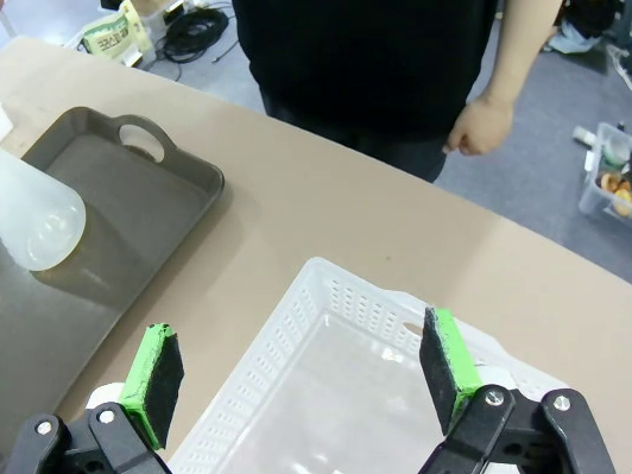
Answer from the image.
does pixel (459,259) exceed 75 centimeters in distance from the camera No
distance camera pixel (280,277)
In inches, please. Looks like 15.2 inches.
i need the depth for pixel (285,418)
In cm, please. Maybe 32.6 centimeters.
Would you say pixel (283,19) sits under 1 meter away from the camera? Yes
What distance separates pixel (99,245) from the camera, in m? 0.414 meters.
